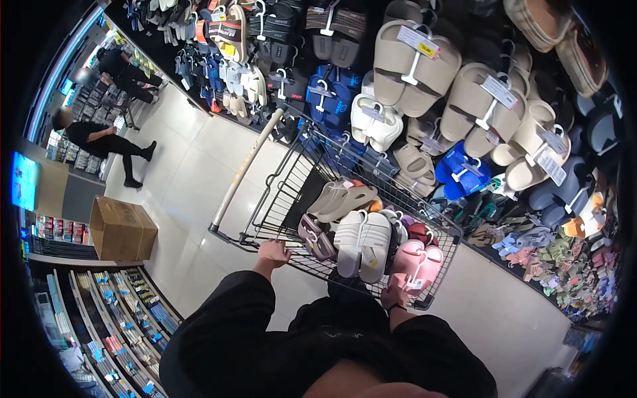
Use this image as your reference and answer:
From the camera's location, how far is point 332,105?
807 millimetres

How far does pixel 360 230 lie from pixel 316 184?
0.895ft

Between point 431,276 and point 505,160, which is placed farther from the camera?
point 431,276

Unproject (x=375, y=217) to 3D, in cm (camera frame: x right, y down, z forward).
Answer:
(18.5, 8.6, 71.0)

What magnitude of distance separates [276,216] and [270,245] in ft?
0.393

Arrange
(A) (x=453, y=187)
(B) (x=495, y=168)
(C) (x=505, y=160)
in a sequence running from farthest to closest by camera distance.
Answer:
1. (A) (x=453, y=187)
2. (B) (x=495, y=168)
3. (C) (x=505, y=160)

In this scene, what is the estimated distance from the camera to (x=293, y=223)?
2.662 feet

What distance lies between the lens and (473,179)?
0.647m

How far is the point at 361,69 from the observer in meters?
0.706

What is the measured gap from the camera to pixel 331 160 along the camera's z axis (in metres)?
0.942

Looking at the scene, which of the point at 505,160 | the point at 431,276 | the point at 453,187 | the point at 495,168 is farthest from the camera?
the point at 453,187

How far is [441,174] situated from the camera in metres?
0.804

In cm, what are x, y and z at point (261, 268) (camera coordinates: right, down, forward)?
(-17.0, 20.6, 51.3)

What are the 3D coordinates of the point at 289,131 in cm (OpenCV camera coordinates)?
(-21.1, -38.5, 121.4)

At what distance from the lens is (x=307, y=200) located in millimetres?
840

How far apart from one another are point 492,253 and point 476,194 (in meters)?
0.594

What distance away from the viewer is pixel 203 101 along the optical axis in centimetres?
151.2

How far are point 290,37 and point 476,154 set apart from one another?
0.680 m

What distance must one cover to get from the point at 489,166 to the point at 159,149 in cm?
307.5

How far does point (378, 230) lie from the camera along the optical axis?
0.672 m

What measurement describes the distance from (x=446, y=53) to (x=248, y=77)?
0.878 m

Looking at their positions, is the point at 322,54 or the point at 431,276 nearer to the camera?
the point at 322,54

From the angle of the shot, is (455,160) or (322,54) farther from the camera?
(455,160)
